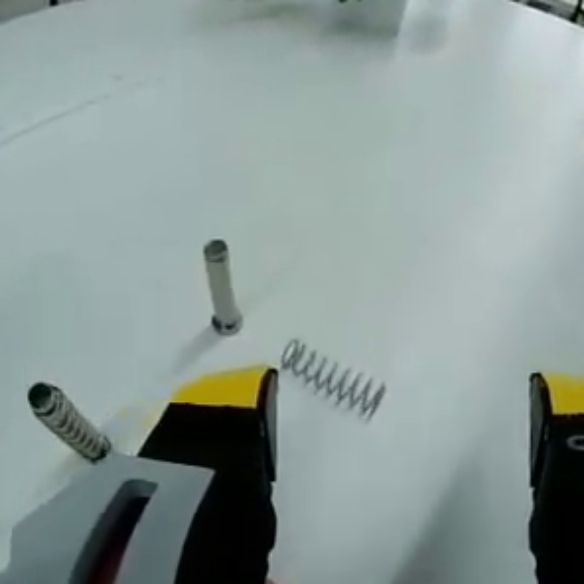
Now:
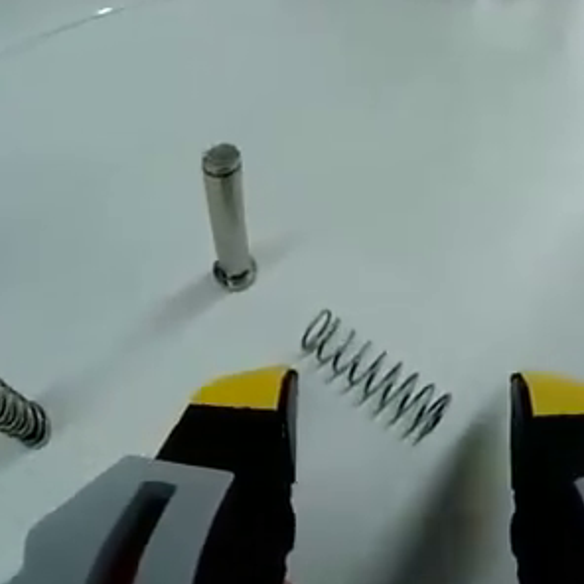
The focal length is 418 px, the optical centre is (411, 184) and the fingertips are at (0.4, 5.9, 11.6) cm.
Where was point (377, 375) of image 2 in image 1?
[334, 379]
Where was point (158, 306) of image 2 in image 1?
[176, 353]
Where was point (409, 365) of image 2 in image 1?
[355, 371]
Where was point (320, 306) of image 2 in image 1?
[291, 336]
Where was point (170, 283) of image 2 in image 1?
[181, 335]
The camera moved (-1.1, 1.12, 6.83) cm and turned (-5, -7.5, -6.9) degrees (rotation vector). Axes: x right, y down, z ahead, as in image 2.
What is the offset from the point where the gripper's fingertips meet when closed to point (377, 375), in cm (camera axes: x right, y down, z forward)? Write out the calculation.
Match in image 1: (334, 379)
Lens distortion: too large to triangulate
Depth ~ 13.0 cm
Right of the camera ~ -1.1 cm
Down from the camera ~ 6.5 cm
From the fingertips = (right, down, depth) - fingertips = (-1.1, 6.5, 13.0) - (0.4, 5.9, 11.6) = (-1.5, 0.6, 1.4) cm
If I closed now, would that point be between the fingertips? maybe
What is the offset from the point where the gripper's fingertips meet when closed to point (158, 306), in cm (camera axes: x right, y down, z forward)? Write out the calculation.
Match in image 1: (176, 353)
Lens distortion: too large to triangulate
Depth ~ 12.6 cm
Right of the camera ~ -9.1 cm
Down from the camera ~ 4.4 cm
From the fingertips = (right, down, depth) - fingertips = (-9.1, 4.4, 12.6) - (0.4, 5.9, 11.6) = (-9.5, -1.5, 1.0) cm
If I closed now, would that point be between the fingertips? no
